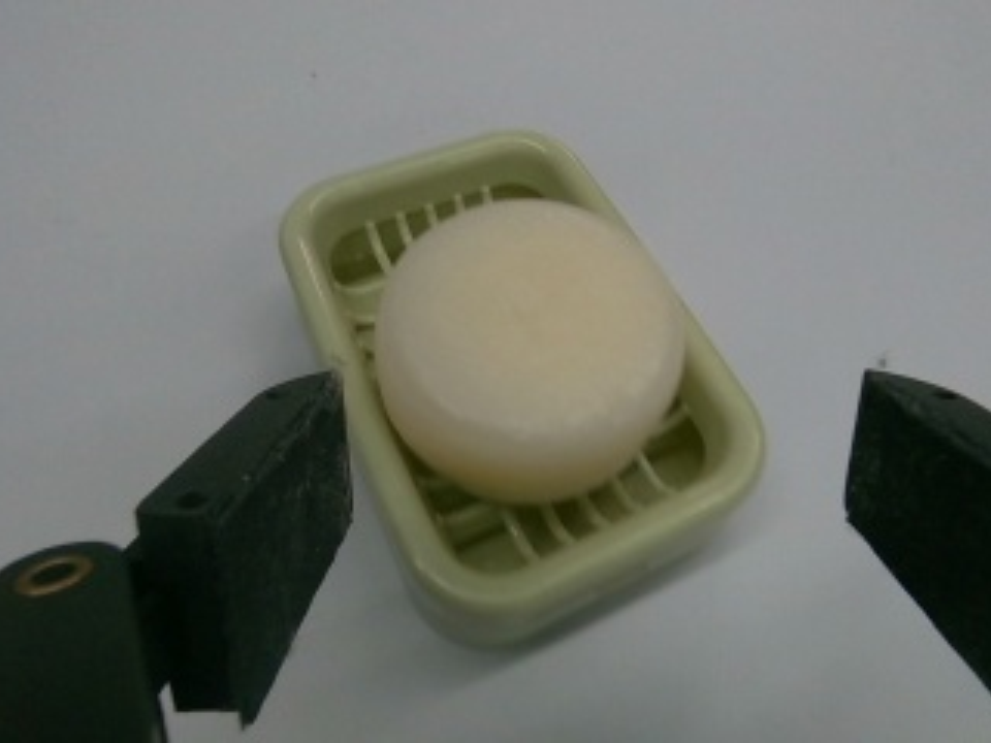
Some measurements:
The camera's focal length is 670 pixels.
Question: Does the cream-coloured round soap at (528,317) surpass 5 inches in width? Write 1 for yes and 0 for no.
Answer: 0

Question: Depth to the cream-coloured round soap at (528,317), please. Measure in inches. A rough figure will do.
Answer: 6 inches

